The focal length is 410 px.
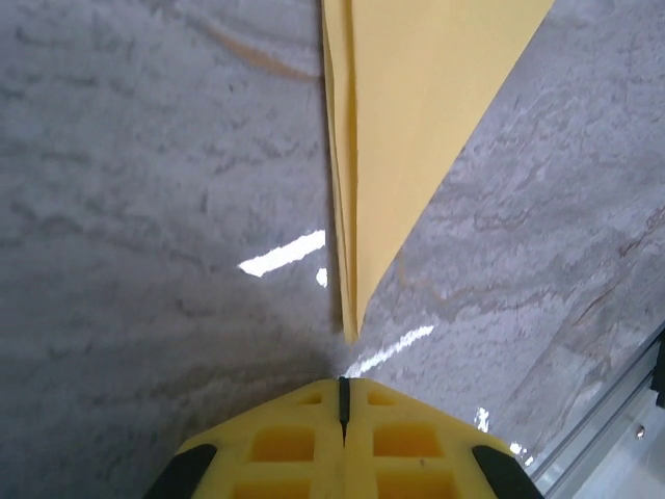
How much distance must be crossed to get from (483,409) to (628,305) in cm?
11.8

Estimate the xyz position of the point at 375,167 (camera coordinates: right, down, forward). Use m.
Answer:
(0.008, -0.017, 0.083)

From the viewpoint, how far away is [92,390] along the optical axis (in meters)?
0.064

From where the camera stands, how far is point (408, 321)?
105 mm

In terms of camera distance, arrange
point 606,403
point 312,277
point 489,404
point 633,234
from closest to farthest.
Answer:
1. point 312,277
2. point 489,404
3. point 633,234
4. point 606,403

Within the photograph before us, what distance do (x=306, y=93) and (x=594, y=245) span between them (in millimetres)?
143

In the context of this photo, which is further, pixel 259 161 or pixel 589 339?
pixel 589 339

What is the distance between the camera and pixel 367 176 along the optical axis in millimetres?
83

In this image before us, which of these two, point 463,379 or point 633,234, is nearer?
point 463,379

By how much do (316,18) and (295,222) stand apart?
0.036 meters

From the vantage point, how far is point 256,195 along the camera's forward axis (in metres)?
0.071

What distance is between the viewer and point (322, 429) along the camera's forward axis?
6.8 cm

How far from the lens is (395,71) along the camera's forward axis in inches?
3.14

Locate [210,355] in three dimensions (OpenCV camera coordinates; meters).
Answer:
(-0.023, 0.019, 0.074)

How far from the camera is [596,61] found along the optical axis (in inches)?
4.92

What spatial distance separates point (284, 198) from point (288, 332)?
1.09 inches

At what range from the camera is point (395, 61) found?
7.9 cm

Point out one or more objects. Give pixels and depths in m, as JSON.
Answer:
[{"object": "folded paper", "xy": [416, 114], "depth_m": 0.085}]
